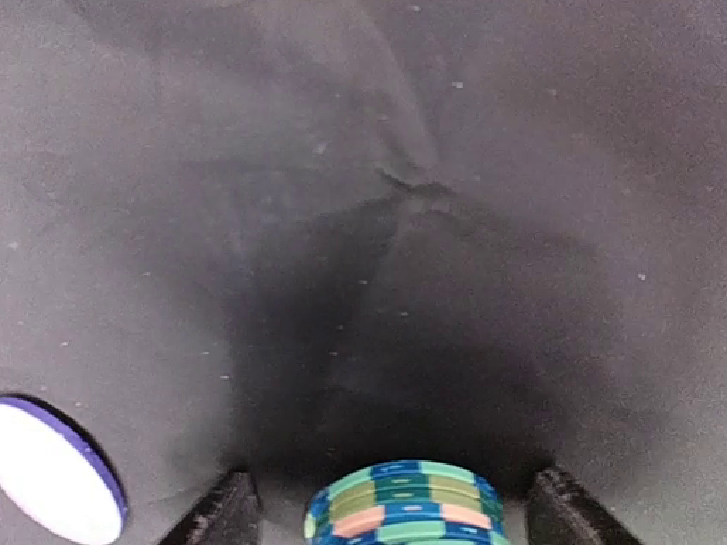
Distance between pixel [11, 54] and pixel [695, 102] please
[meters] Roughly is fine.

0.11 meters

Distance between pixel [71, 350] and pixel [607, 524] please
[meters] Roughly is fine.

0.10 meters

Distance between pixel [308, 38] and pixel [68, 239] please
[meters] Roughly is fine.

0.05 meters

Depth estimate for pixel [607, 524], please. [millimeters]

66 millimeters

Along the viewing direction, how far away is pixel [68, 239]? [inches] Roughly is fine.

3 inches

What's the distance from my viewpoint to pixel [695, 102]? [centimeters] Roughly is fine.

6 centimeters

